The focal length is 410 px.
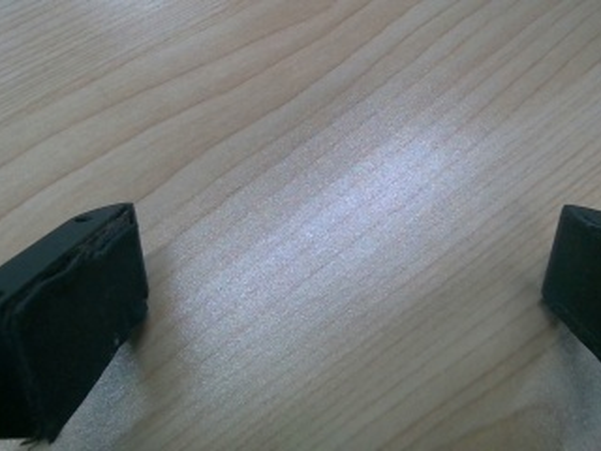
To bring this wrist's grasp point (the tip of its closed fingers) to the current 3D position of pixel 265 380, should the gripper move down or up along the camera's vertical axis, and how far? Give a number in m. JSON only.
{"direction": "down", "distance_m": 0.027}

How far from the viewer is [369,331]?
90 millimetres

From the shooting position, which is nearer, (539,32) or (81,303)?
(81,303)

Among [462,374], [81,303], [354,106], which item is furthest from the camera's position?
[354,106]

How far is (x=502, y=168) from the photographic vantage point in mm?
106

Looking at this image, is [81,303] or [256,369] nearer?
[81,303]

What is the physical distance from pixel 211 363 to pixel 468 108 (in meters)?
0.096

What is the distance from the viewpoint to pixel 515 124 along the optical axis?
0.111 meters

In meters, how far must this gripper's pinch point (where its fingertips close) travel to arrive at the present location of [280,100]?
0.047

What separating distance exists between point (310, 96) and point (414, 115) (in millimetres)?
30

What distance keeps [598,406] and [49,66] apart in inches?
6.57

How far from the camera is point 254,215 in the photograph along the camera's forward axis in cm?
10.2

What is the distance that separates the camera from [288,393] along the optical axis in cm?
8.6

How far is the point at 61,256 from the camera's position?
6.3 cm

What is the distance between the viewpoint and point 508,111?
113mm

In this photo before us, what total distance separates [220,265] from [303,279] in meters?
0.020

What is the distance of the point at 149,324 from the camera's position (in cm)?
9.2

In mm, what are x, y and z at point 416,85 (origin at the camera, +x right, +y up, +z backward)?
(34, 41, -117)

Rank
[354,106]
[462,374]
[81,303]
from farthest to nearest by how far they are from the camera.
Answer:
[354,106]
[462,374]
[81,303]

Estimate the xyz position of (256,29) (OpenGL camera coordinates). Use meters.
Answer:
(-0.014, 0.061, -0.127)

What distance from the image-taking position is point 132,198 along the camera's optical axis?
0.344ft

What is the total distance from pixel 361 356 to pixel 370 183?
0.142 feet

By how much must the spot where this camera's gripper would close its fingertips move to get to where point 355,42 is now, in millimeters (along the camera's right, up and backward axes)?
(2, 63, -12)

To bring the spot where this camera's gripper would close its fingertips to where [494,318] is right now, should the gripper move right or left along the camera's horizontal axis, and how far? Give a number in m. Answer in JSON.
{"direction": "right", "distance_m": 0.029}

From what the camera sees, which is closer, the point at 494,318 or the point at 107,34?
the point at 494,318

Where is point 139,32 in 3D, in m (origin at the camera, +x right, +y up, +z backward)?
(-0.050, 0.060, -0.127)
